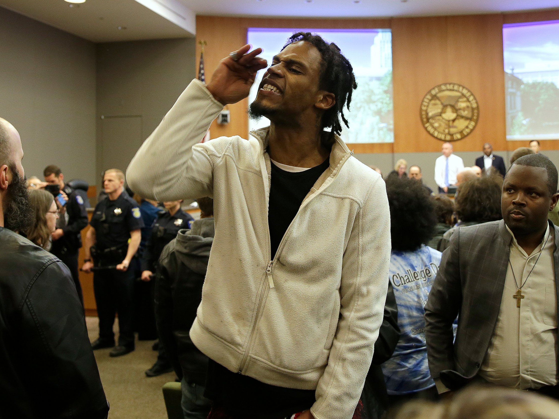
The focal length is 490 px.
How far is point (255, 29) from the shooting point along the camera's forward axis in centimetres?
1108

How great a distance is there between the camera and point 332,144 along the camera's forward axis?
1450 mm

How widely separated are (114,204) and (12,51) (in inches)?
246

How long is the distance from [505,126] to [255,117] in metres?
11.1

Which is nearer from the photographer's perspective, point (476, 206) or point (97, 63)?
point (476, 206)

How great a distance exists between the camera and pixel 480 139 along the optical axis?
11.1 m

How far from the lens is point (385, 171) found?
1117 centimetres

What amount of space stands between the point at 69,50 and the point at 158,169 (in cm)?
1084

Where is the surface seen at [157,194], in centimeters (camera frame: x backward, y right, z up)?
(-120, -30, 4)

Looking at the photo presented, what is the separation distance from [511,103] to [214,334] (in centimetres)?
1157

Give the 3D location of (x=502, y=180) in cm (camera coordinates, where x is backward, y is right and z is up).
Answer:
(-266, 121, 16)

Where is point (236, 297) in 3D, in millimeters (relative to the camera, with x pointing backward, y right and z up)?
(-1273, -110, -227)

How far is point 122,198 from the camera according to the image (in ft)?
15.6

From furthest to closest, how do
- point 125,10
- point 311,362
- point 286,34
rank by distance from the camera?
point 286,34 > point 125,10 > point 311,362

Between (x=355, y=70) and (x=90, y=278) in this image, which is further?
(x=355, y=70)

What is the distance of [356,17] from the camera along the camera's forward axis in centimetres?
1121

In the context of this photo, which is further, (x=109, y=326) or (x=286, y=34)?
(x=286, y=34)

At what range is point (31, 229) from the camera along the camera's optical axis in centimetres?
290

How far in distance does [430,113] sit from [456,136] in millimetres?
805

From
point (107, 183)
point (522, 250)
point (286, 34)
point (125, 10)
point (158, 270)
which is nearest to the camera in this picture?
point (522, 250)

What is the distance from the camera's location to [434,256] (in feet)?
7.38

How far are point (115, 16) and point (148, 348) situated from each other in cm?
714

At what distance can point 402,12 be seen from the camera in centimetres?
1086
